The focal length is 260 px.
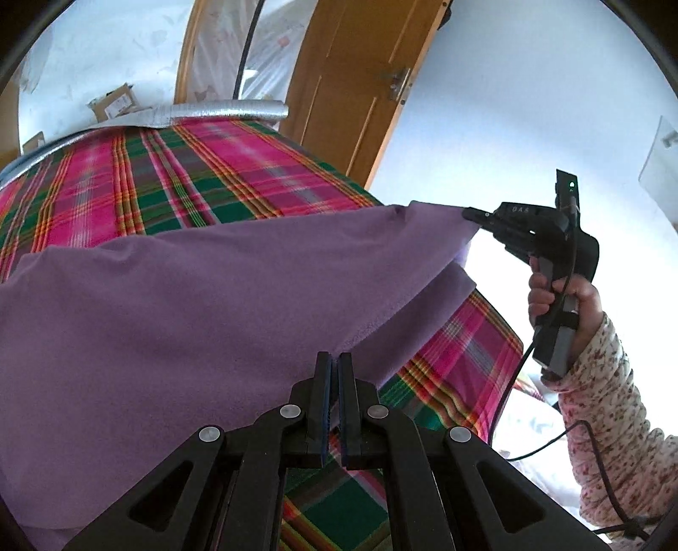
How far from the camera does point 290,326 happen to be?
0.539 ft

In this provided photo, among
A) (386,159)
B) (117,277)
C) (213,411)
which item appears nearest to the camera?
(213,411)

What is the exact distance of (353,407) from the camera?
0.266 feet

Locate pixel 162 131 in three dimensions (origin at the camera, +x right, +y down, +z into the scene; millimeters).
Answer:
(-367, -336, 379)

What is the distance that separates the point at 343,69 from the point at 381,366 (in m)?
1.49

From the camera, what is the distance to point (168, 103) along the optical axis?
33.74 inches

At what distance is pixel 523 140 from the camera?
75.9cm

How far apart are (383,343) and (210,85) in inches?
71.57

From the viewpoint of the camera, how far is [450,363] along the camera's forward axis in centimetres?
20.3

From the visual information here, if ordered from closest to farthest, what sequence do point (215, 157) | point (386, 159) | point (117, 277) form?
point (117, 277) < point (215, 157) < point (386, 159)

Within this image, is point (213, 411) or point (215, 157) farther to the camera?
point (215, 157)

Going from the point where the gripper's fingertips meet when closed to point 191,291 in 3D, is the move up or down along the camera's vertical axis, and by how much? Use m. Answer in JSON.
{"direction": "up", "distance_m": 0.035}

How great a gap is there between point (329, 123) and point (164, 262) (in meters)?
1.41

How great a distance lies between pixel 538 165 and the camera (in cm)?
76.1

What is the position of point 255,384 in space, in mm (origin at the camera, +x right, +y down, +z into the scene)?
(-46, 52, 136)

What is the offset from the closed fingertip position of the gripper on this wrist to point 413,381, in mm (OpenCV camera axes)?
(57, 33, 51)

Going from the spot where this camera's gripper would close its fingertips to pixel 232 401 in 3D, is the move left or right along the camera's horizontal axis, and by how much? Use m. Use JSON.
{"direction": "left", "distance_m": 0.057}

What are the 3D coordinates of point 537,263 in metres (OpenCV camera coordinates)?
(0.211, -0.030, 0.216)

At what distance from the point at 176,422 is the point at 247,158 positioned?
1.237 feet

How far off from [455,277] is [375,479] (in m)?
0.23

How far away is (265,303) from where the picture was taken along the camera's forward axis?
0.566 feet

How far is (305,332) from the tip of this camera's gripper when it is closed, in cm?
4.0

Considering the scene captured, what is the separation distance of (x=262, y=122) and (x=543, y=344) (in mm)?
695

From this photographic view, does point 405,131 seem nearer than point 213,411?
No

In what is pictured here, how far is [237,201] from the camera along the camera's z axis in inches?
10.57

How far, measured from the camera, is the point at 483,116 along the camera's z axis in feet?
2.75
